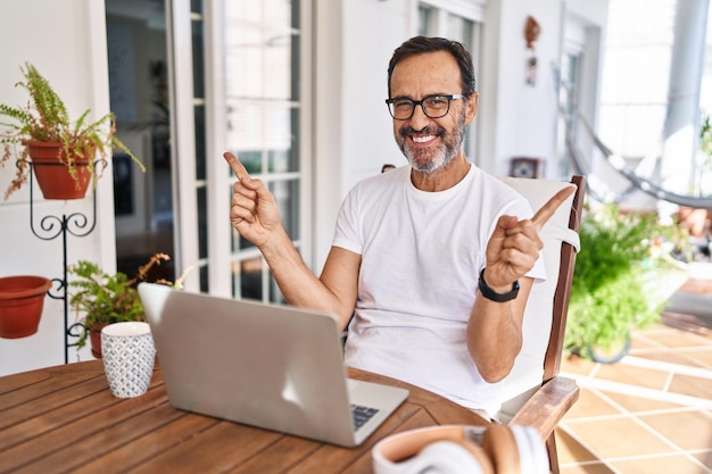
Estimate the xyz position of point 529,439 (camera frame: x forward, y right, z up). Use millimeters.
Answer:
(683, 177, -207)

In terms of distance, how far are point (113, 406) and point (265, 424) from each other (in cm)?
26

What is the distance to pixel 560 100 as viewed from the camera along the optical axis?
593cm

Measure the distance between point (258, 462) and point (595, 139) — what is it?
16.4 ft

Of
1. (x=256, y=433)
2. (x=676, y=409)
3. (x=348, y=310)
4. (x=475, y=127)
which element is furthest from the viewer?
(x=475, y=127)

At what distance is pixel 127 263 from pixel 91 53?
225 centimetres

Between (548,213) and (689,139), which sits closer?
(548,213)

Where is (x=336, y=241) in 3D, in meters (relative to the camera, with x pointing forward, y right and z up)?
(1.58, -0.05, -0.01)

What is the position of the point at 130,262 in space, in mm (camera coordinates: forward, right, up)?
(4152, -1401, -155)

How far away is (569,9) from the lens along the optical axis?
5.72m

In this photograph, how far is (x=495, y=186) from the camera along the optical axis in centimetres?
149

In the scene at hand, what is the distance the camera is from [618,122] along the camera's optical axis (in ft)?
28.2

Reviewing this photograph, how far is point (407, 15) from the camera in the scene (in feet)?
11.7

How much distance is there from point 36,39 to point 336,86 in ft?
4.70

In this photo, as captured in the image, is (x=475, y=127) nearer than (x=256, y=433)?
No

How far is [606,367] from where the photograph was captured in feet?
10.4

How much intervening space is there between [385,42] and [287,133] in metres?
0.75

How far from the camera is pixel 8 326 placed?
1.74 m

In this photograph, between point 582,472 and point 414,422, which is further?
point 582,472

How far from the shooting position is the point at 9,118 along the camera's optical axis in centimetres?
192

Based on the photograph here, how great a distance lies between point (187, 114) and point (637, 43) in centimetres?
764

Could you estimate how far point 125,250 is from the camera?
14.8ft

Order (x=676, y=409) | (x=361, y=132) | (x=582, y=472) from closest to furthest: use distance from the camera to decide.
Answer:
(x=582, y=472), (x=676, y=409), (x=361, y=132)
